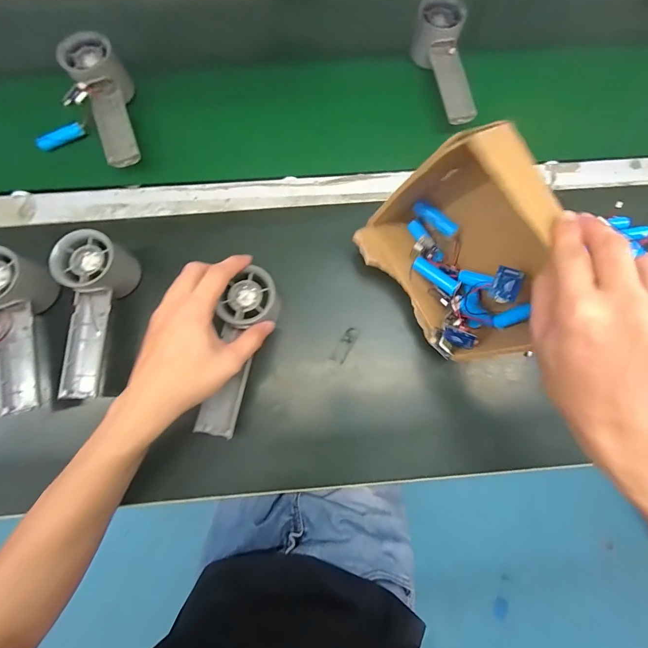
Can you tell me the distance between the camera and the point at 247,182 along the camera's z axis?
400 millimetres

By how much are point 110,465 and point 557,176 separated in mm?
541

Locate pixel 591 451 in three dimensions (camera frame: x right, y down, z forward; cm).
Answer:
(16.6, 7.8, 20.6)

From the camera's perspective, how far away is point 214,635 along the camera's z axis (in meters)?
0.43

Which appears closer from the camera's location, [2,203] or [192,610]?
[2,203]

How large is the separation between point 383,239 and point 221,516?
426 mm

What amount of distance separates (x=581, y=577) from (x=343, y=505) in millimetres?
315

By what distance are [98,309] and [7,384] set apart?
104mm

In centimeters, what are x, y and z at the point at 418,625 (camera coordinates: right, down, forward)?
(11.4, 35.8, 41.7)

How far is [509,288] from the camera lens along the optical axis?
276mm

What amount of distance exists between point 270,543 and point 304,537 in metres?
0.05

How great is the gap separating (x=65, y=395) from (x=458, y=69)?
554mm

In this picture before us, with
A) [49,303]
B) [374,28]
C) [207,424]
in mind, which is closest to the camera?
[207,424]

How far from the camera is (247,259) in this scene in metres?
0.33

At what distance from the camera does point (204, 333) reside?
0.28 metres

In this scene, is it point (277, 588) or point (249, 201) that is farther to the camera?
point (277, 588)

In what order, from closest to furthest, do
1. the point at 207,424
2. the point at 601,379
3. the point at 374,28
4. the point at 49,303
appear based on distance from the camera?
the point at 601,379
the point at 207,424
the point at 49,303
the point at 374,28

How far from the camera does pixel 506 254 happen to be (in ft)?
1.06

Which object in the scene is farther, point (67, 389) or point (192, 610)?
point (192, 610)

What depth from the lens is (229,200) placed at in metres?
0.40

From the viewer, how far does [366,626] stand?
435 millimetres

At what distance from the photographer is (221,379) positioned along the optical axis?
28.7 centimetres

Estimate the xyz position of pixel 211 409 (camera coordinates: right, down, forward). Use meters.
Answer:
(-0.105, 0.079, 0.329)
